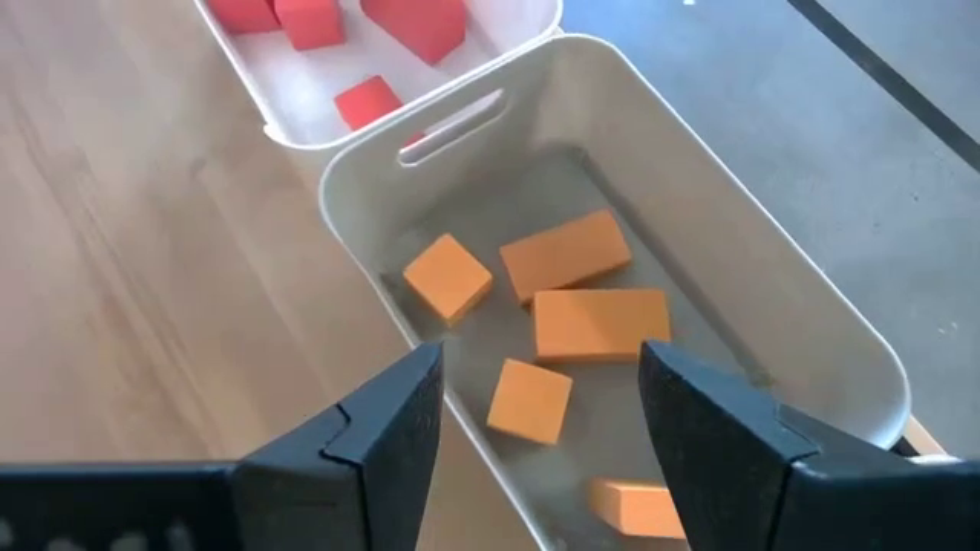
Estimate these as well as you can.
> Is the fingertip distance to the red block near <423, 23> shorter than 600 mm?
[a] Yes
[b] No
a
> Is the fingertip distance to the orange-yellow bar block near <593, 322> shorter than 49 mm?
[a] No
[b] Yes
a
